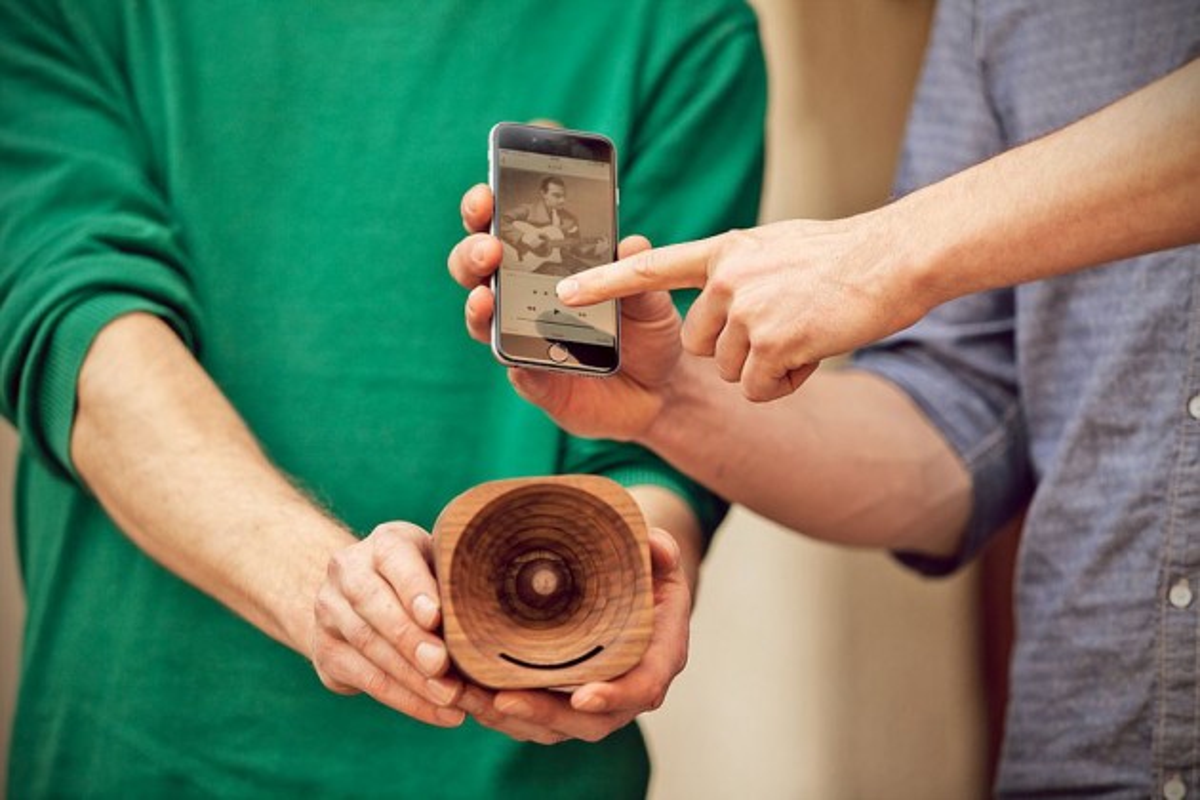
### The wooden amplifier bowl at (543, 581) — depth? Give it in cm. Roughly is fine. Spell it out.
One hundred twenty-two centimetres.

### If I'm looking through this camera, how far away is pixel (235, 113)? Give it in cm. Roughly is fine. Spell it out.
One hundred forty-six centimetres.

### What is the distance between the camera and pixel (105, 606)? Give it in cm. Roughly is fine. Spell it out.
One hundred forty-six centimetres.

